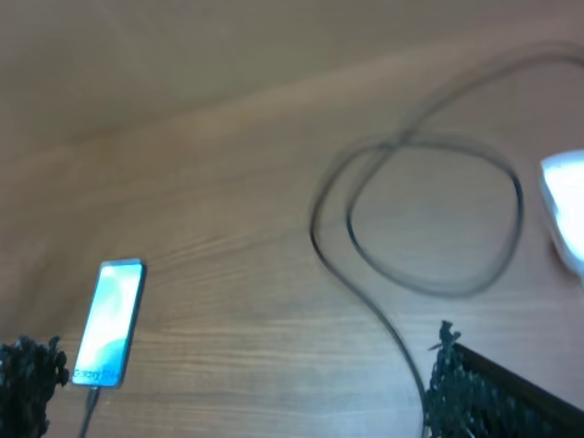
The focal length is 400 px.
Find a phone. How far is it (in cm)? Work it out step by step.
Location: (101, 359)
Edges: (96, 386), (125, 259)
Span in the image = √((125 - 96)² + (386 - 259)²) = 130 px
True span ≈ 16.7 cm
Distance from the camera = focal length · true span / span in the image = 400 · 16.7 / 130 = 51.4 cm
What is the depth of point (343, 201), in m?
0.477
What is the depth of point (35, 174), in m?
0.764
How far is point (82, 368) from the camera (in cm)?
49.9
